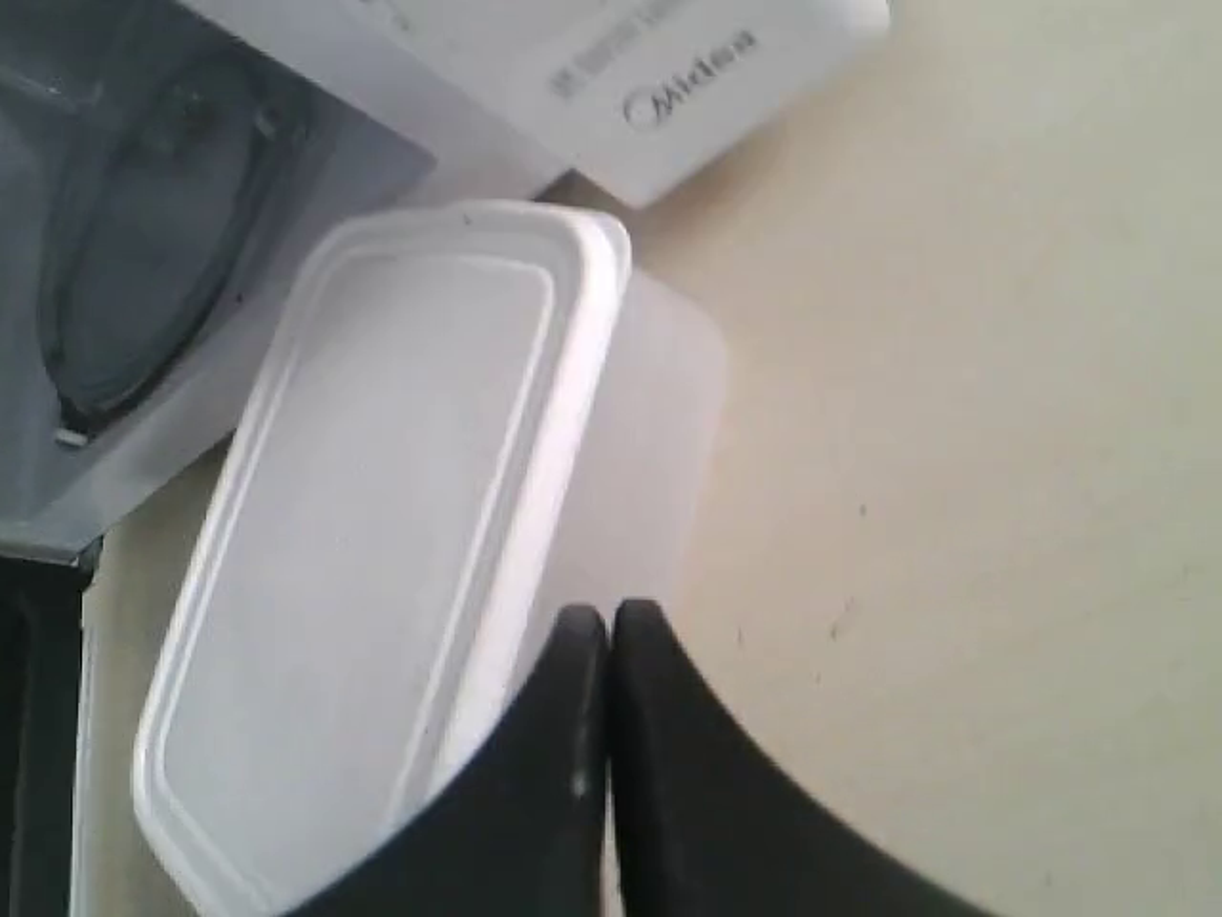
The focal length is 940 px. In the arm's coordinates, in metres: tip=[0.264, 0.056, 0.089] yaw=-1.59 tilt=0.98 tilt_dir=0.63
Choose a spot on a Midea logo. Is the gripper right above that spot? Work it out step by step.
Midea logo: pixel (669, 77)
Going straight down, the gripper lands at: (923, 719)
Offset right in the image ≈ -0.025 m
Offset up in the image ≈ 0.142 m
Image right, in the arm's axes = (cos(yaw), sin(yaw)) = (cos(-1.59), sin(-1.59)) = (-0.019, -1.000)
Image up, in the arm's axes = (-sin(yaw), cos(yaw)) = (1.000, -0.019)
Move = offset right × image right + offset up × image up = -0.025 × (-0.019, -1.000) + 0.142 × (1.000, -0.019) = (0.142, 0.022) m
New position = tip + move = (0.264, 0.056) + (0.142, 0.022) = (0.406, 0.078) m
Distance to move = √(0.142² + 0.022²) = 0.144 m
Lined up (within 0.02 m)? 0.144 ≥ 0.02, so no
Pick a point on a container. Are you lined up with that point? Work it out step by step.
Container: pixel (363, 553)
Going straight down, the gripper lands at: (923, 719)
Offset right in the image ≈ -0.107 m
Offset up in the image ≈ 0.038 m
Image right, in the arm's axes = (cos(yaw), sin(yaw)) = (cos(-1.59), sin(-1.59)) = (-0.019, -1.000)
Image up, in the arm's axes = (-sin(yaw), cos(yaw)) = (1.000, -0.019)
Move = offset right × image right + offset up × image up = -0.107 × (-0.019, -1.000) + 0.038 × (1.000, -0.019) = (0.040, 0.106) m
New position = tip + move = (0.264, 0.056) + (0.040, 0.106) = (0.304, 0.162) m
Distance to move = √(0.040² + 0.106²) = 0.113 m
Lined up (within 0.02 m)? 0.113 ≥ 0.02, so no
